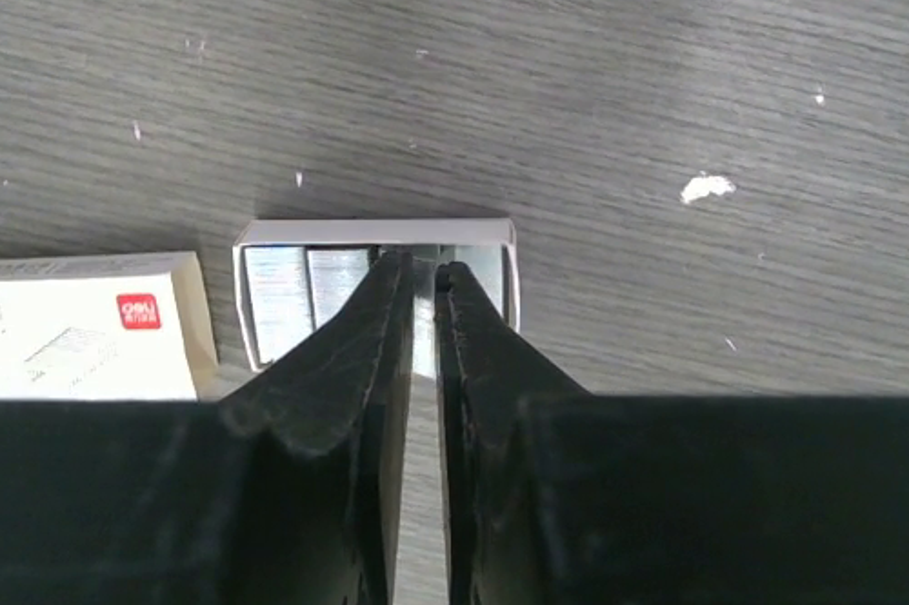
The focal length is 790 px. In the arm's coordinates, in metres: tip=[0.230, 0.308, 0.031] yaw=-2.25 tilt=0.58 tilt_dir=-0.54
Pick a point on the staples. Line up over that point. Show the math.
Staples: at (280, 293)
Spot straight below the gripper: (427, 253)
Error right in the picture ~ -0.030 m
Error up in the picture ~ -0.009 m
Picture right, in the arm's axes = (cos(yaw), sin(yaw)) = (cos(-2.25), sin(-2.25)) = (-0.628, -0.778)
Picture up, in the arm's axes = (-sin(yaw), cos(yaw)) = (0.778, -0.628)
Move = error right * picture right + error up * picture up = -0.030 * (-0.628, -0.778) + (-0.009) * (0.778, -0.628) = (0.012, 0.029) m
Goal = tip + move = (0.230, 0.308) + (0.012, 0.029) = (0.242, 0.337) m
Distance to move = sqrt(0.012**2 + 0.029**2) = 0.031 m
Lined up to begin with (within 0.02 m)? 0.031 >= 0.02, so no
